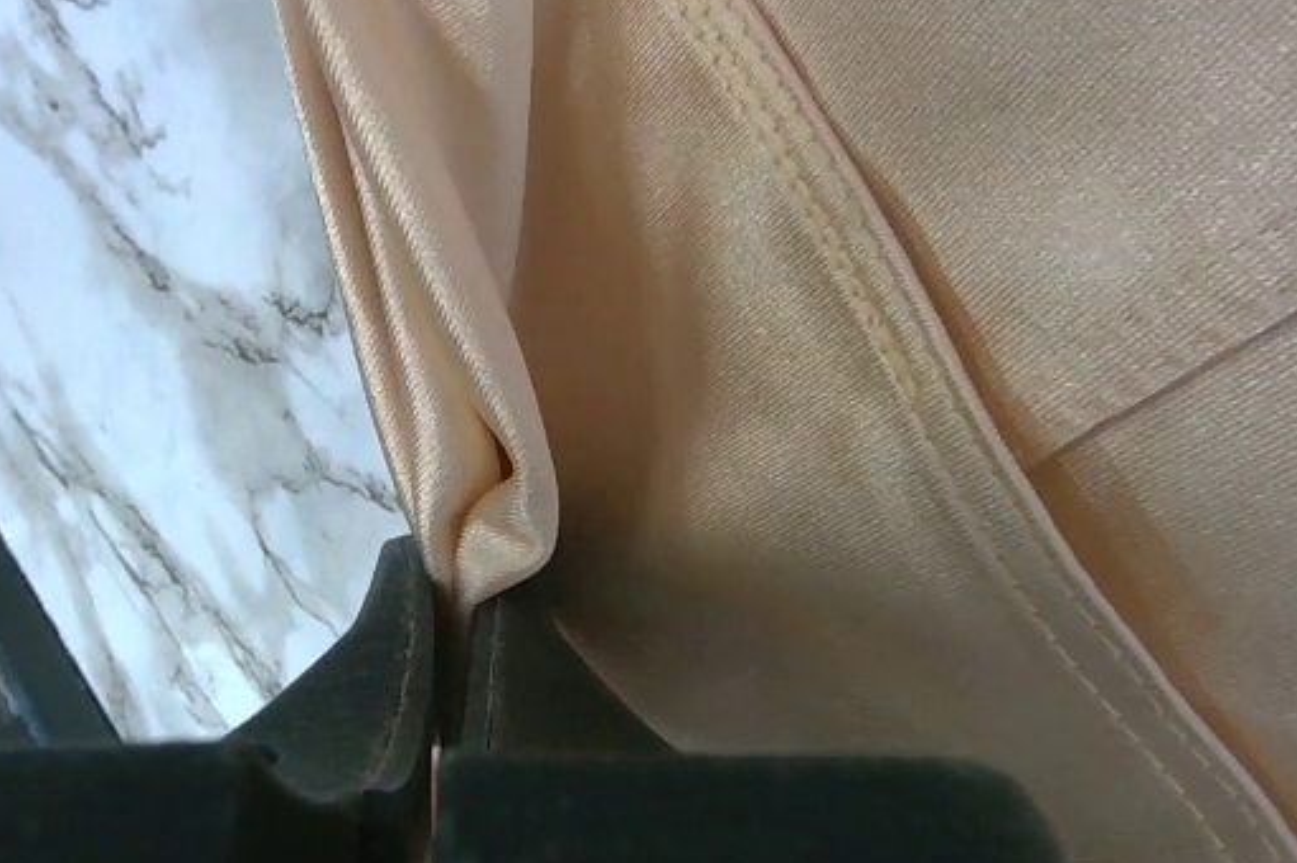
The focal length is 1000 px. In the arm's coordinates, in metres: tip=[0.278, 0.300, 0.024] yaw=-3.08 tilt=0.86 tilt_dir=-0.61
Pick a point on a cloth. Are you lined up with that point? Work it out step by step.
Cloth: at (818, 194)
Spot straight below the gripper: (499, 551)
Offset right in the picture ≈ 0.048 m
Offset up in the picture ≈ 0.058 m
Picture right, in the arm's axes = (cos(yaw), sin(yaw)) = (cos(-3.08), sin(-3.08)) = (-0.998, -0.062)
Picture up, in the arm's axes = (-sin(yaw), cos(yaw)) = (0.062, -0.998)
Move = offset right * picture right + offset up * picture up = 0.048 * (-0.998, -0.062) + 0.058 * (0.062, -0.998) = (-0.044, -0.061) m
Target = tip + move = (0.278, 0.300) + (-0.044, -0.061) = (0.234, 0.239) m
Distance to move = sqrt((-0.044)^2 + (-0.061)^2) = 0.075 m
Lined up (within 0.02 m)? 0.075 >= 0.02, so no
